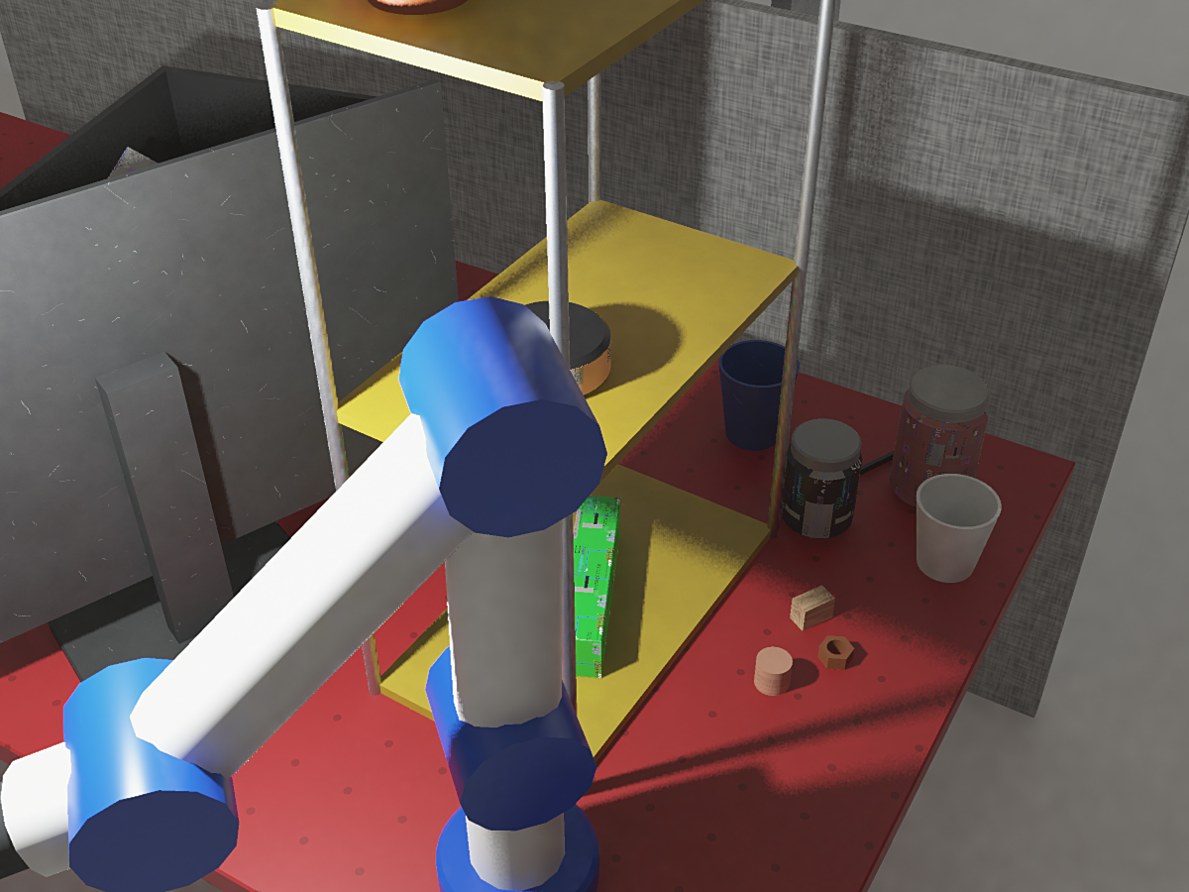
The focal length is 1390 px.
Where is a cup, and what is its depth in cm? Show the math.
Position in the image: (957, 507)
Opposite edges: (959, 475), (959, 581)
Size in the image = 581 − 475 = 106 px
True size ≈ 9.5 cm
Depth = focal length × true size ÷ size in the image = 1390 × 9.5 ÷ 106 = 124.6 cm
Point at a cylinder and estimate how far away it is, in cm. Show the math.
Position in the image: (773, 671)
Opposite edges: (770, 695), (775, 648)
Size in the image = √((775 − 770)² + (695 − 648)²) = 47 px
True size ≈ 3.9 cm
Depth = focal length × true size ÷ size in the image = 1390 × 3.9 ÷ 47 = 115.3 cm
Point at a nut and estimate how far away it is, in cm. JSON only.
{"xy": [835, 646], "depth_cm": 119.0}
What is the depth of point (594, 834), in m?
1.015
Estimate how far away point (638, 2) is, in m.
0.788
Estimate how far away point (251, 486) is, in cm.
118.1
